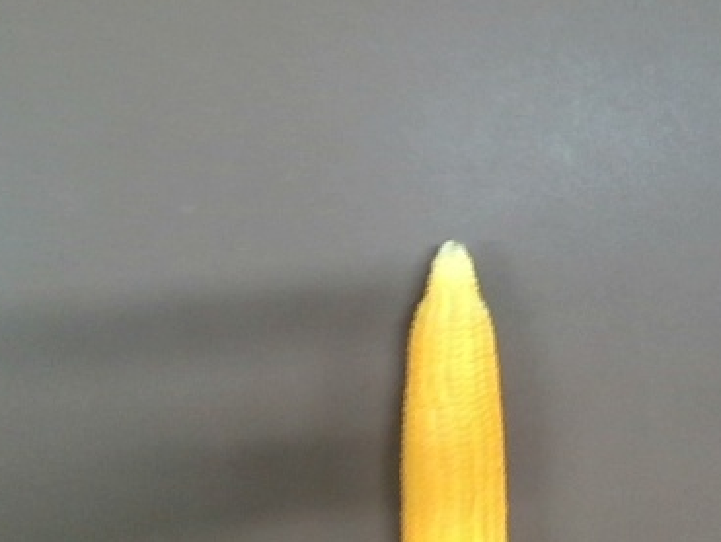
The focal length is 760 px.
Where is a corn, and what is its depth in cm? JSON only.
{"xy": [453, 482], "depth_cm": 33.8}
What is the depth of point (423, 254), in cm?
36.8
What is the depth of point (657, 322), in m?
0.37
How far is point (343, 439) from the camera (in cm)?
37.9
